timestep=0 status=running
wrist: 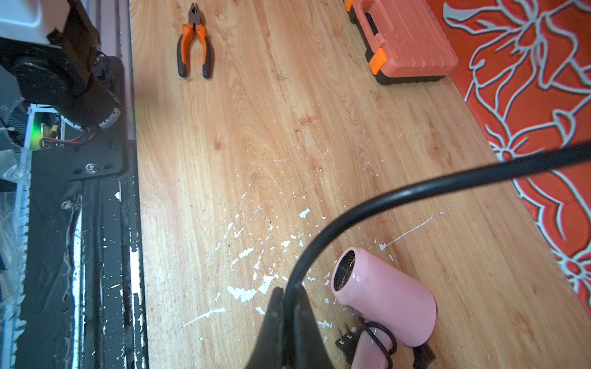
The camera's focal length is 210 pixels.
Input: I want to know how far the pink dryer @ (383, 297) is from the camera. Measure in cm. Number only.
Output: 24.6
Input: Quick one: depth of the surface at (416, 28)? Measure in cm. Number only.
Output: 46.9
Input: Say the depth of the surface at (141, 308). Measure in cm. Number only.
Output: 25.4
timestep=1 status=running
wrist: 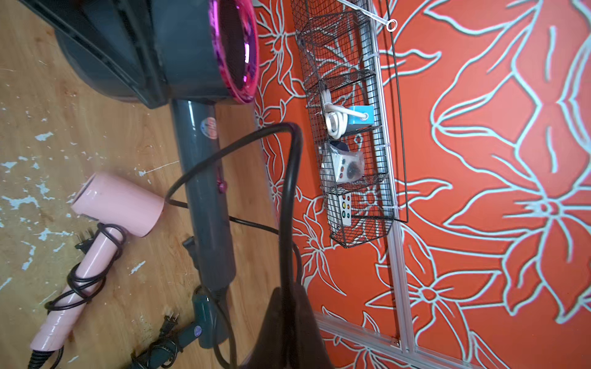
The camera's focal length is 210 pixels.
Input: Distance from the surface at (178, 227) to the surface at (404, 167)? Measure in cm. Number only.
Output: 54.8
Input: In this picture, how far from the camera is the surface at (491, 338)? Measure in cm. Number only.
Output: 48.2
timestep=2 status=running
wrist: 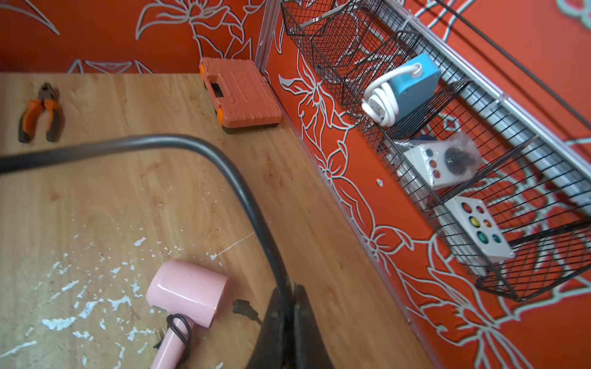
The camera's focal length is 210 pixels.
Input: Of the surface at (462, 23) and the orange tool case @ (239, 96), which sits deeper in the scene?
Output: orange tool case @ (239, 96)
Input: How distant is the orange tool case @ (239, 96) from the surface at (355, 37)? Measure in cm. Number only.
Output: 34.5
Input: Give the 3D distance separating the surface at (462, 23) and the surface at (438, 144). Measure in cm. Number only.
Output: 19.3
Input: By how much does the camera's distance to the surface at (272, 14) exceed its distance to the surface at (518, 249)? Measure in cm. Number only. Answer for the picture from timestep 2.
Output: 37.2
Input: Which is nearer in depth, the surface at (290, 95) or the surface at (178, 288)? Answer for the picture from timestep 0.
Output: surface at (178, 288)
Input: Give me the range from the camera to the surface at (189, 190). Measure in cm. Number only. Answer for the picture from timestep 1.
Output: 17.1
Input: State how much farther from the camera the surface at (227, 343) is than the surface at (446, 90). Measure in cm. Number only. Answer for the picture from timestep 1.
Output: 12.4
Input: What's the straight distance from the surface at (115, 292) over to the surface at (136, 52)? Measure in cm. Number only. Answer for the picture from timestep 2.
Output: 61.4
